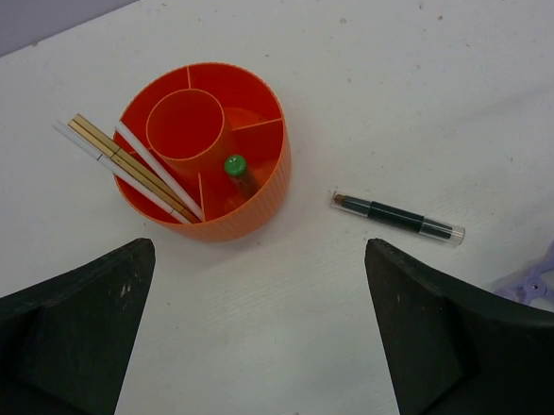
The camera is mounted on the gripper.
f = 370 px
> need distance the dark pencil at 397,218 to the orange tub at 251,215
[millimetres]
Roughly 139 millimeters.
> Quick one: depth of the spot at 6,268? [millimetres]
Roughly 394 millimeters.
> How much deeper does the spot at 334,278 sit in the image than the spot at 33,395? [millimetres]
Roughly 269 millimeters.
> how far away is the spot at 334,278 from the spot at 197,385
[millimetres]
Roughly 157 millimeters.
> Tell me how far into the scene the orange tub at 251,215 sits, measured from the camera. [millimetres]
Roughly 291 millimeters.
> Is the gap between the camera and the dark pencil at 397,218 smaller than 700 millimeters? Reply YES or NO.
YES.
> The spot at 320,99 is further than the spot at 197,385 by how much? [millimetres]
Roughly 72 millimeters.
